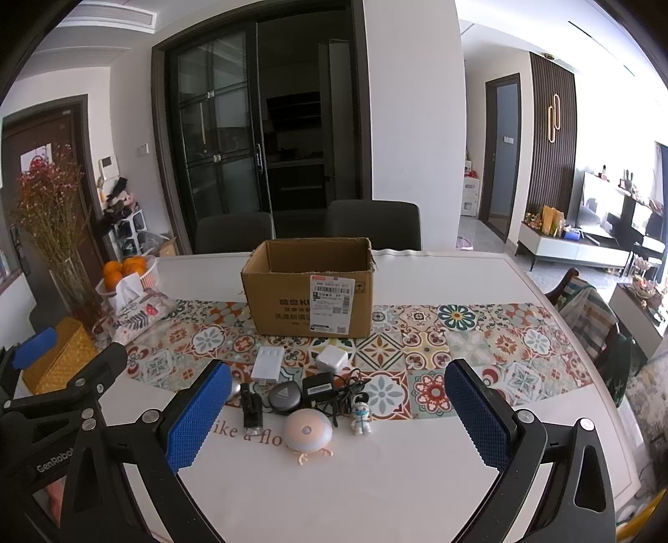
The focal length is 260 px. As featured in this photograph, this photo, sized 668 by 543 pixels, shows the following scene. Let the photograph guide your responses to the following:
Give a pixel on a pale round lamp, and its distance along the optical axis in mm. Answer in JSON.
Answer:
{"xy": [308, 432], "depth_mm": 308}

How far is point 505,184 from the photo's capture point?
2.998 meters

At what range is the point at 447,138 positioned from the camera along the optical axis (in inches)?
50.38

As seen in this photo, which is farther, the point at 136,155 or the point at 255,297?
the point at 136,155

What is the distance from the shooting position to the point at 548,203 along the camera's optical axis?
2.008 m

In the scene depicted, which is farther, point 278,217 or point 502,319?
point 278,217

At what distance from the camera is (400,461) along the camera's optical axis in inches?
11.44

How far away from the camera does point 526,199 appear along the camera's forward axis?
2.067 m

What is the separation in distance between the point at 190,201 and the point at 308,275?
1.853 metres

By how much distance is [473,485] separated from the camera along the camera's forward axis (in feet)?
0.775

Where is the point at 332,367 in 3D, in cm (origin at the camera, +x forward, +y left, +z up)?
(41.5, 0.8, -13.3)

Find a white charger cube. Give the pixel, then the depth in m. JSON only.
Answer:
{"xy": [332, 358], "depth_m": 0.427}

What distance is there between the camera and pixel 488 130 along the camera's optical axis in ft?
8.810

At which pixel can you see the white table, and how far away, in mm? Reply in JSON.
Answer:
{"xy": [376, 493], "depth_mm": 254}

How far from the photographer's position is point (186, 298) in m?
0.654

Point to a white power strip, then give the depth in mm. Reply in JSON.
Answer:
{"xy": [267, 364], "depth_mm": 436}

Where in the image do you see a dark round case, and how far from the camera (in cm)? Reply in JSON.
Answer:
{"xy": [284, 395], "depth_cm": 36.7}

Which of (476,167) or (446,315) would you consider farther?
(476,167)

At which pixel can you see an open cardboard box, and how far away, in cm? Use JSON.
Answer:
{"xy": [311, 293], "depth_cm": 43.6}

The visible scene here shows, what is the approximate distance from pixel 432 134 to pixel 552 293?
3.823ft

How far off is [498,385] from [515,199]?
9.383 ft

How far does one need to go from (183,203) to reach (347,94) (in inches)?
58.64

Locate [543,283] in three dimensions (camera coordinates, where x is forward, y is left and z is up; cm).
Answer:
(186.7, -195.5, 4.1)
